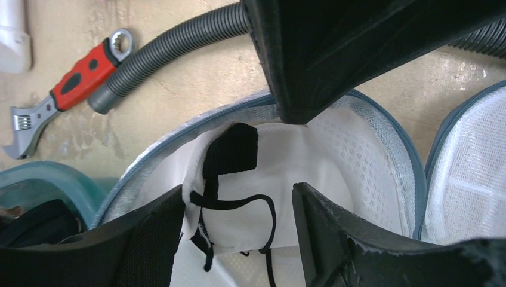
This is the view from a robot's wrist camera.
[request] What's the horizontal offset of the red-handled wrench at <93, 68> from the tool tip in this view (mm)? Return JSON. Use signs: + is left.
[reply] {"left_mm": 166}
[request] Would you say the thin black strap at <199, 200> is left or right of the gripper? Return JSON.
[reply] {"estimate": "left"}
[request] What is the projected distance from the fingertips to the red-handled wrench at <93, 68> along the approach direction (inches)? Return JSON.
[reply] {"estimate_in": 6.4}
